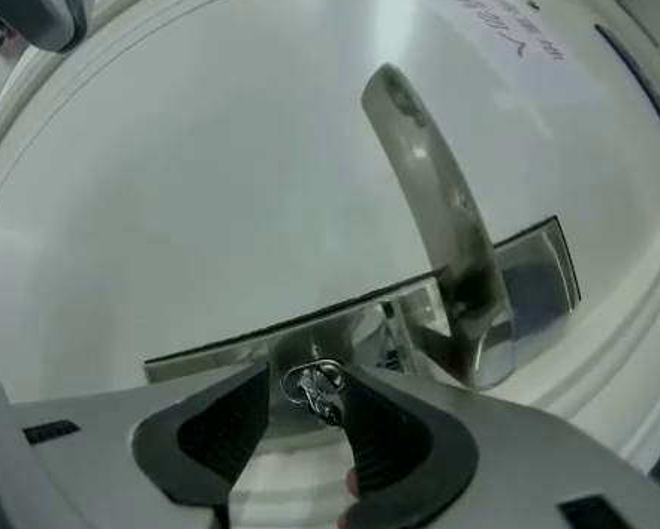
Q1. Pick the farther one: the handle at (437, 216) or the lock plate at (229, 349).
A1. The lock plate is more distant.

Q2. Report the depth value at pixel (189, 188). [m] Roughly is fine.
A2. I'd say 0.15 metres.

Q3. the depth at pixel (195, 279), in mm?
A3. Somewhere near 142 millimetres.

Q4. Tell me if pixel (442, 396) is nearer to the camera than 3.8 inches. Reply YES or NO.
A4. YES

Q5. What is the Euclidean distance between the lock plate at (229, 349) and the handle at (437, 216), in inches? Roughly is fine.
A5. roughly 5 inches

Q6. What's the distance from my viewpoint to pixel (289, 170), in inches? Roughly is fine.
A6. Looks like 6 inches.

